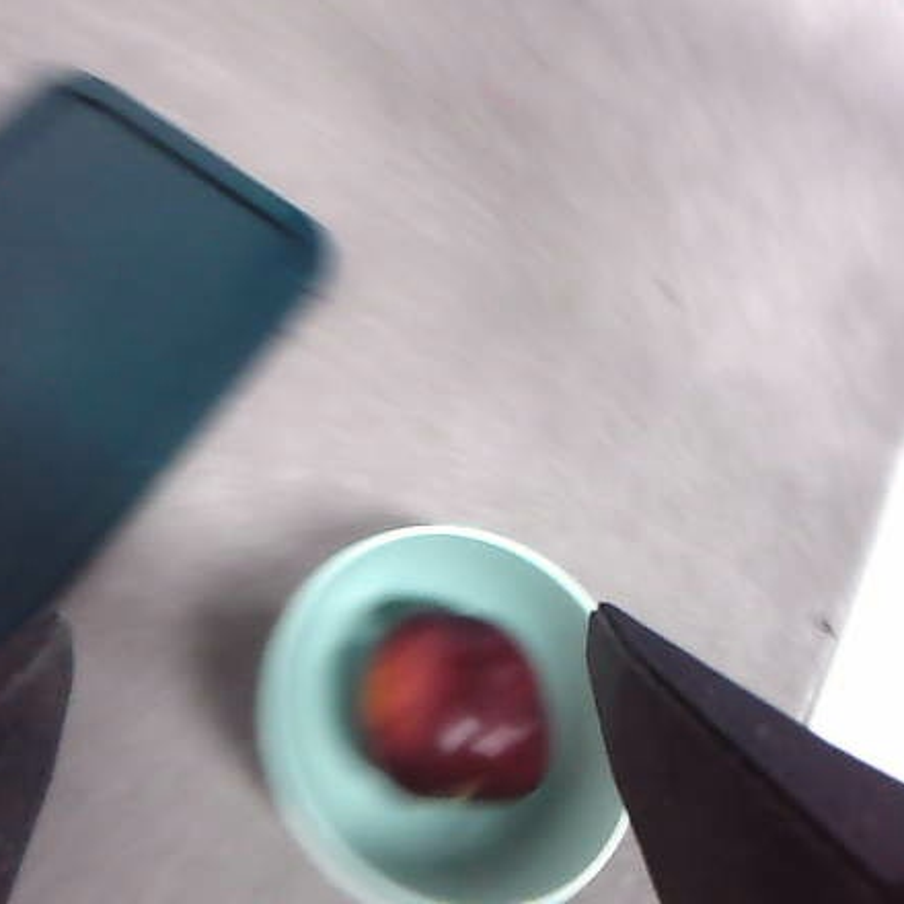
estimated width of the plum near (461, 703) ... 6 centimetres
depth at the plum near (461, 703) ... 30 centimetres
